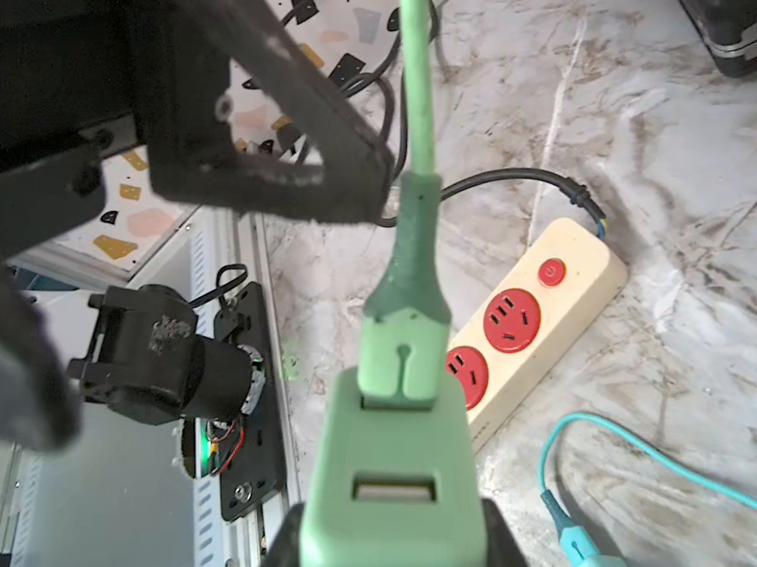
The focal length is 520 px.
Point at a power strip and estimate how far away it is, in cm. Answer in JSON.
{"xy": [566, 278], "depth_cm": 29.6}
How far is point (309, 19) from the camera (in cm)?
59.3
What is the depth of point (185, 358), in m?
0.413
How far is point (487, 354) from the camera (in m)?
0.310
